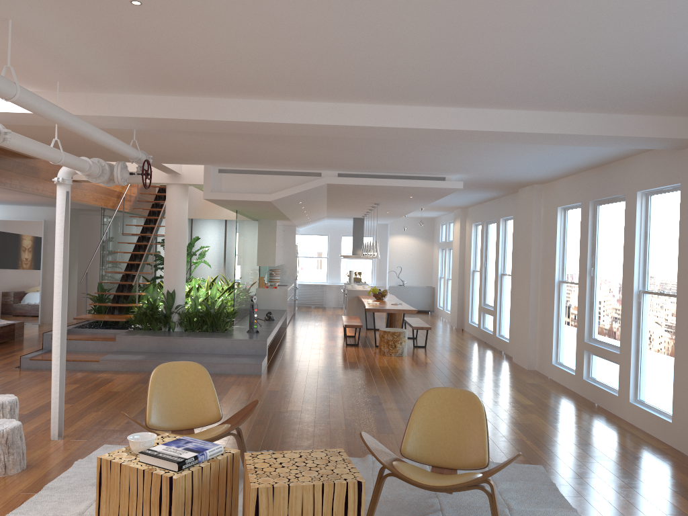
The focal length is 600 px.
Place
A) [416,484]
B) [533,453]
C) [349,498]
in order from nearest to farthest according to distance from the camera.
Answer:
[349,498] < [416,484] < [533,453]

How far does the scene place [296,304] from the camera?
1673 centimetres

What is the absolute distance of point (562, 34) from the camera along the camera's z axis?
312 cm

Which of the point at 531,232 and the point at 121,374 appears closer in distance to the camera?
the point at 121,374

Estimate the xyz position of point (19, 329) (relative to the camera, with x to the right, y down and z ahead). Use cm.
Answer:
(-543, 120, 997)

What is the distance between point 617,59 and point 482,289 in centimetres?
862

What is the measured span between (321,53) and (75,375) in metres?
5.62

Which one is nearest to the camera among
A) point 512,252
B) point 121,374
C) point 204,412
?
point 204,412

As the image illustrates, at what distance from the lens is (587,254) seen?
7.11 m

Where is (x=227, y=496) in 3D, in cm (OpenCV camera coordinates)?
(-62, 128, 318)

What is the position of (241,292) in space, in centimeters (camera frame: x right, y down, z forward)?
(-181, 61, 1052)

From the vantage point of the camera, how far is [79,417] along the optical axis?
557 centimetres

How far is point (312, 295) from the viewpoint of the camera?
58.3 ft

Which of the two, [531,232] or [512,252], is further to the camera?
[512,252]

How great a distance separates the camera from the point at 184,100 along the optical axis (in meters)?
4.66

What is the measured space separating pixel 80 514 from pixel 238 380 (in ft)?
12.6

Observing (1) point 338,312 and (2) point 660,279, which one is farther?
(1) point 338,312

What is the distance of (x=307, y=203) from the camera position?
988 cm

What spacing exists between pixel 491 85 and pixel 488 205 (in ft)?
25.3

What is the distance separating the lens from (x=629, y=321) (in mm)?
6085

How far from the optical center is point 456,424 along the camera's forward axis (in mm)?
3860

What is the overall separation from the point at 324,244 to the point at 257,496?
15.2 metres

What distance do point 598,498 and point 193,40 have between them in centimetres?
393
